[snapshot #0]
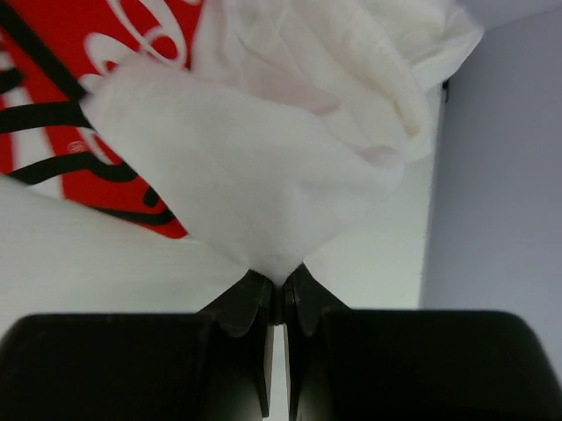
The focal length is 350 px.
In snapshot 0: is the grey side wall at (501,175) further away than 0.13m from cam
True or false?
True
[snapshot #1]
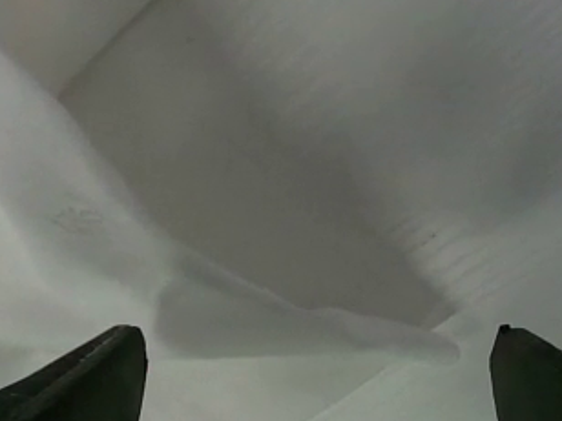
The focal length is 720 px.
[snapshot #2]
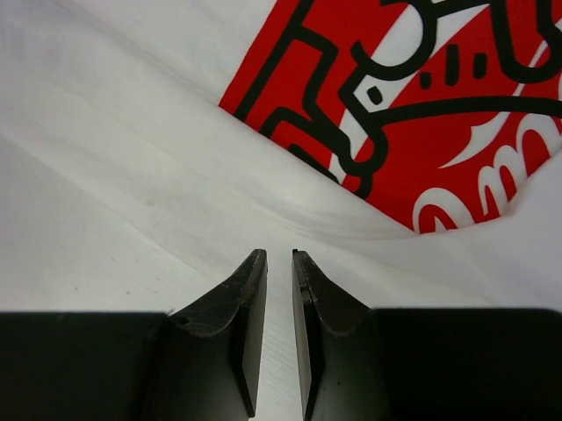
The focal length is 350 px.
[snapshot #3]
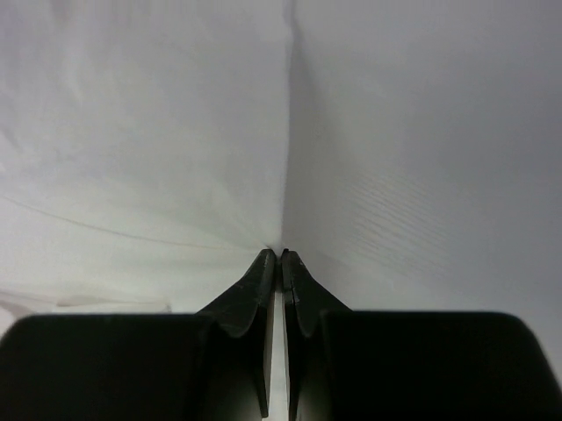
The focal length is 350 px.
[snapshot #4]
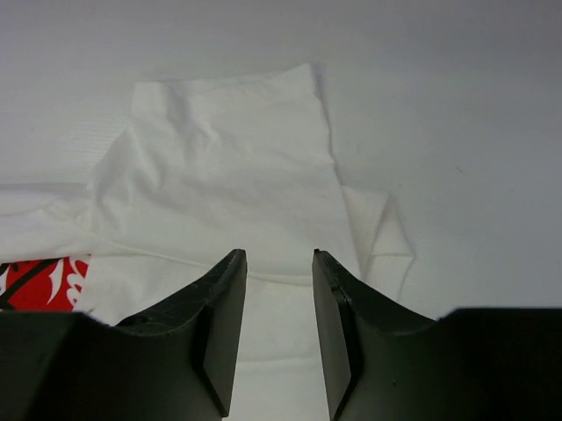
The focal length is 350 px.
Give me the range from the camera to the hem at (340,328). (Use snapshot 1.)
0.177m
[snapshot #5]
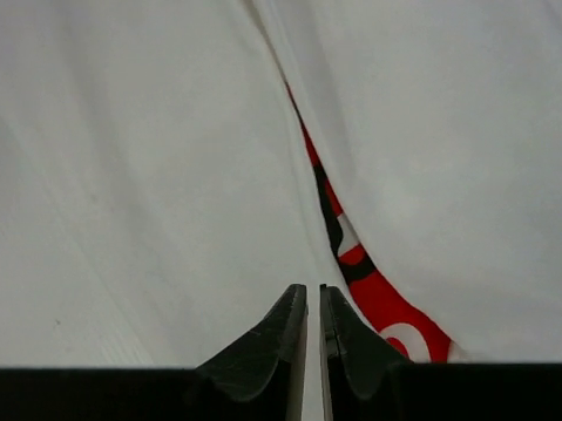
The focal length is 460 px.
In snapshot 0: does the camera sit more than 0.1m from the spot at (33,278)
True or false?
True
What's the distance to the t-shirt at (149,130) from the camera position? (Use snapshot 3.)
0.193m
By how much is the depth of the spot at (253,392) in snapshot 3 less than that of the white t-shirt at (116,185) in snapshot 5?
0.167m
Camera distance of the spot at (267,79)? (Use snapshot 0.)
0.182m
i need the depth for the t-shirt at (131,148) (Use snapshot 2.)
0.203m
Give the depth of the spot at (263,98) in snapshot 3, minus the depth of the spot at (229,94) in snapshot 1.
0.027m
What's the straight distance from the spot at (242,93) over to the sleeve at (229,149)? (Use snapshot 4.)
0.055m
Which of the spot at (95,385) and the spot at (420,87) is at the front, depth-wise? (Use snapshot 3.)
The spot at (95,385)
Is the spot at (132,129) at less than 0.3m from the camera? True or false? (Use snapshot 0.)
True
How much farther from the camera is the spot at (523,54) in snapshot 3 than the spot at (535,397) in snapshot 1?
0.055m
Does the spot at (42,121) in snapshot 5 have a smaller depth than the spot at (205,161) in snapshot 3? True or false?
False
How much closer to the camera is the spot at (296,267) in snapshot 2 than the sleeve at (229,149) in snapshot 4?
0.192m
